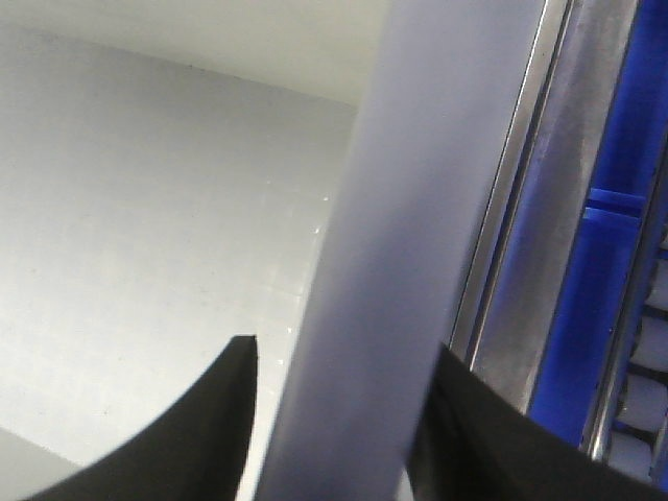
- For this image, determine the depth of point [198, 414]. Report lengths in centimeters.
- 8.5 centimeters
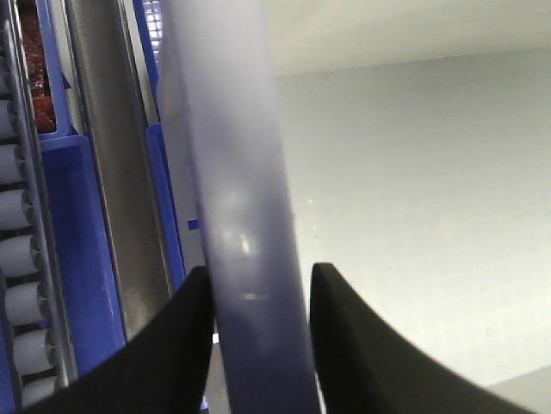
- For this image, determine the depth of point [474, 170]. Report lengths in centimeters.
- 32.2 centimeters
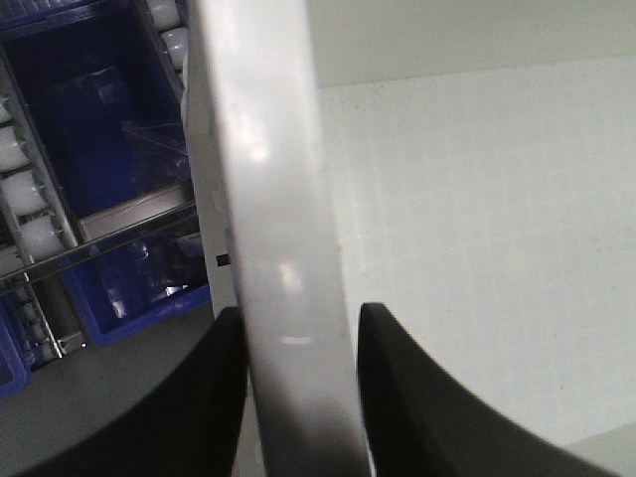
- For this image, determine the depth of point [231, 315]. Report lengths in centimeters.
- 10.7 centimeters
